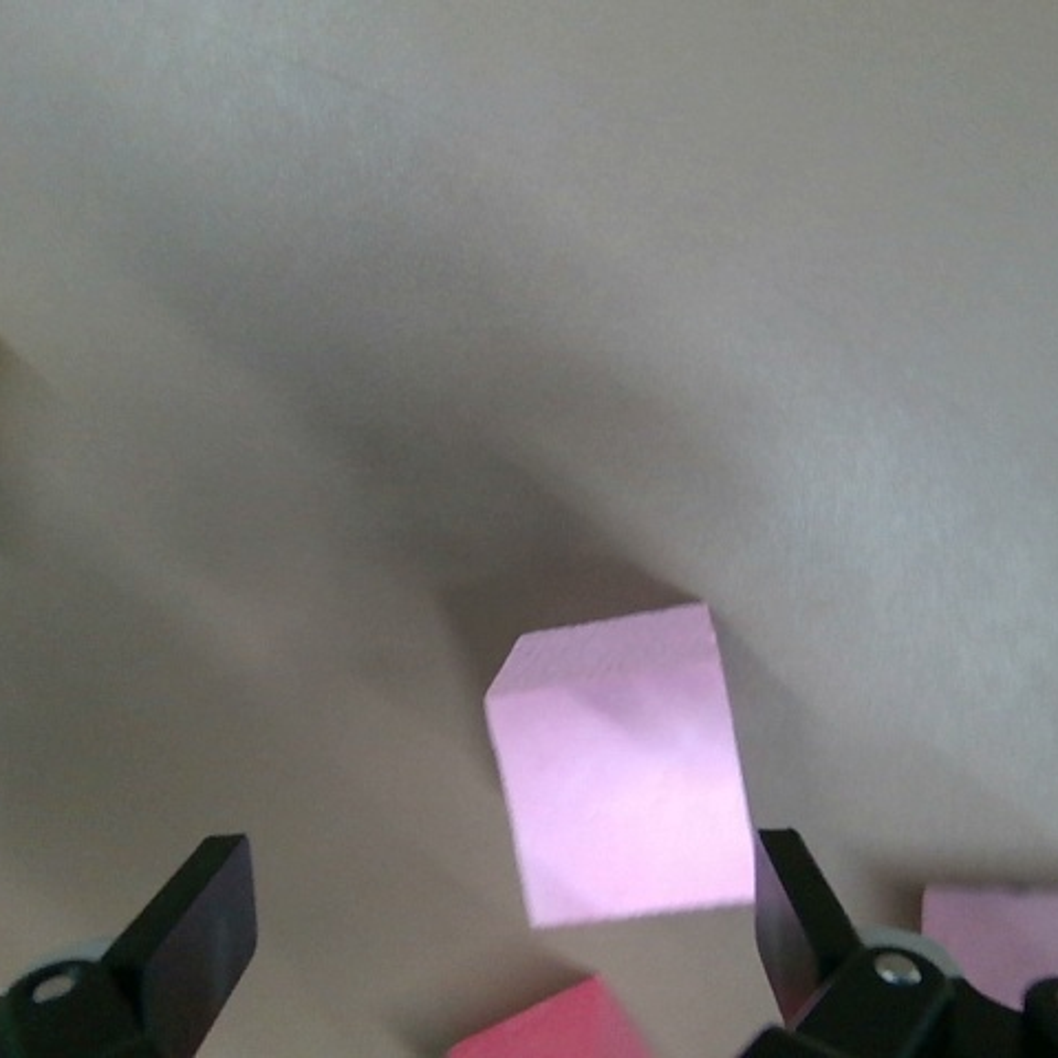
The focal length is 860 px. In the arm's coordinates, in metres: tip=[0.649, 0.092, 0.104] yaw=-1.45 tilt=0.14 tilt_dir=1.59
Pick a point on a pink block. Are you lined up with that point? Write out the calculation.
Pink block: pixel (613, 761)
Going straight down, the gripper lands at: (545, 751)
Error right in the picture ≈ 0.017 m
Error up in the picture ≈ -0.002 m
Picture right, in the arm's axes = (cos(yaw), sin(yaw)) = (cos(-1.45), sin(-1.45)) = (0.121, -0.993)
Picture up, in the arm's axes = (-sin(yaw), cos(yaw)) = (0.993, 0.121)
Move = error right × picture right + error up × picture up = 0.017 × (0.121, -0.993) + (-0.002) × (0.993, 0.121) = (0.000, -0.017) m
Goal = tip + move = (0.649, 0.092) + (0.000, -0.017) = (0.649, 0.075) m
Length of the move = √(0.000² + (-0.017)²) = 0.017 m
Lined up (within 0.02 m)? 0.017 < 0.02, so yes
